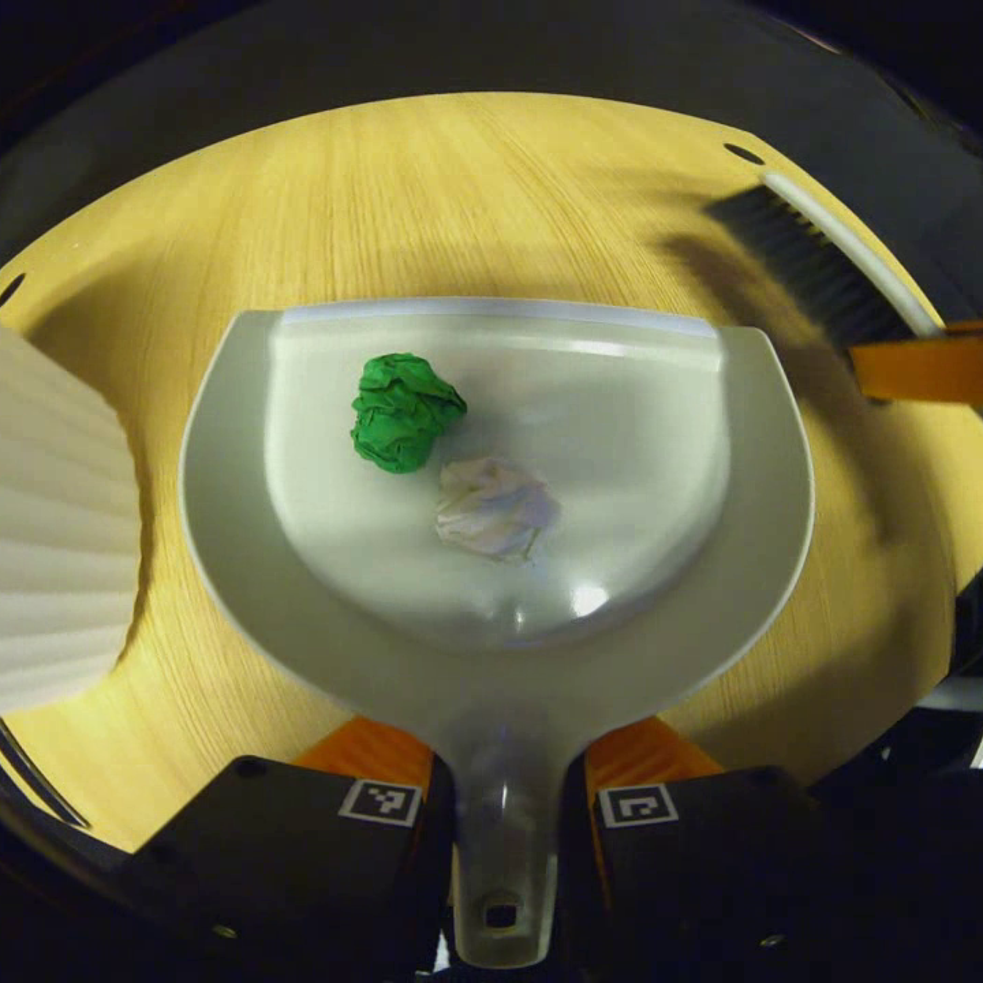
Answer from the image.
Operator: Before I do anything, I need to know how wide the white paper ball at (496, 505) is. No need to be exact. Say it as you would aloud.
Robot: Thirty-six millimetres
